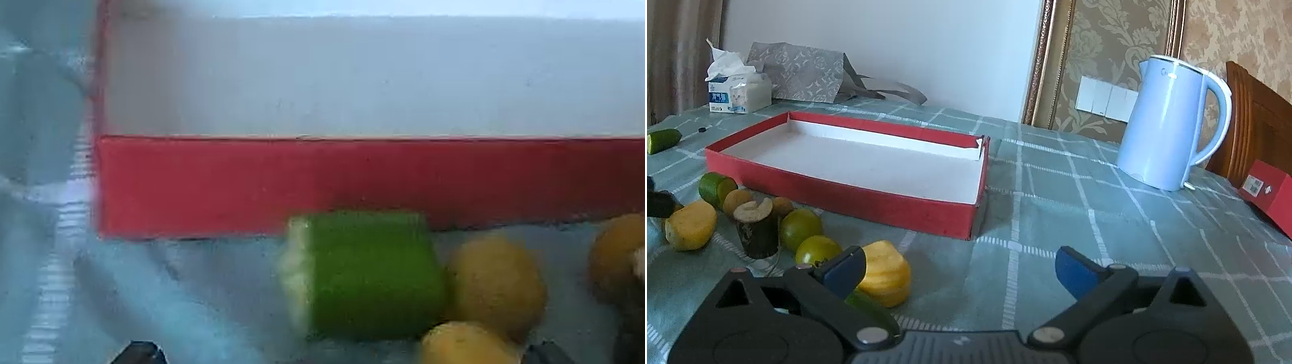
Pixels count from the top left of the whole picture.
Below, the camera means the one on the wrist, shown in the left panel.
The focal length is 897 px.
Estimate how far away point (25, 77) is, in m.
0.345
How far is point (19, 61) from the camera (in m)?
0.356
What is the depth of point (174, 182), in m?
0.248
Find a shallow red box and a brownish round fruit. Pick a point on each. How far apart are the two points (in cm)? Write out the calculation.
Shallow red box: pixel (495, 175), depth ≈ 26.8 cm
Brownish round fruit: pixel (495, 284), depth ≈ 22.3 cm
Gap across the image ≈ 2.7 cm
Depth gap = 26.8 - 22.3 = 4.5 cm
Straight-line distance = √(gap across the image² + depth gap²) = √(2.7² + 4.5²) = 5.2 cm
